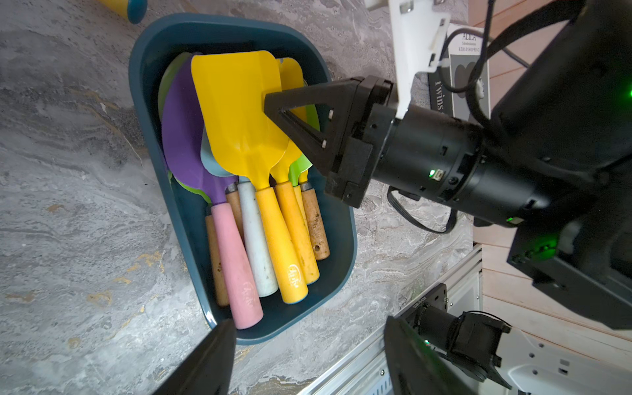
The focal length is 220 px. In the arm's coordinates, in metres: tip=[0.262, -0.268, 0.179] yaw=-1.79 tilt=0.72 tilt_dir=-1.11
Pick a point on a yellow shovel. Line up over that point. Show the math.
Yellow shovel: pixel (236, 109)
Where the gripper would land: (235, 261)
Error right in the image ≈ -0.003 m
Error up in the image ≈ 0.114 m
Image right, in the arm's axes = (cos(yaw), sin(yaw)) = (cos(-1.79), sin(-1.79)) = (-0.217, -0.976)
Image up, in the arm's axes = (-sin(yaw), cos(yaw)) = (0.976, -0.217)
Move = error right · image right + error up · image up = -0.003 · (-0.217, -0.976) + 0.114 · (0.976, -0.217) = (0.112, -0.022) m
Goal = tip + move = (0.262, -0.268) + (0.112, -0.022) = (0.374, -0.290) m
Length of the move = √(0.112² + (-0.022)²) = 0.114 m
Lined up before the move (within 0.02 m)? 0.114 ≥ 0.02, so no
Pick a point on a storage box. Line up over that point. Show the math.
Storage box: pixel (346, 236)
Where the gripper would land: (235, 261)
Error right in the image ≈ 0.124 m
Error up in the image ≈ 0.007 m
Image right, in the arm's axes = (cos(yaw), sin(yaw)) = (cos(-1.79), sin(-1.79)) = (-0.217, -0.976)
Image up, in the arm's axes = (-sin(yaw), cos(yaw)) = (0.976, -0.217)
Move = error right · image right + error up · image up = 0.124 · (-0.217, -0.976) + 0.007 · (0.976, -0.217) = (-0.020, -0.123) m
Goal = tip + move = (0.262, -0.268) + (-0.020, -0.123) = (0.242, -0.391) m
Length of the move = √((-0.020)² + (-0.123)²) = 0.125 m
Lined up before the move (within 0.02 m)? 0.125 ≥ 0.02, so no
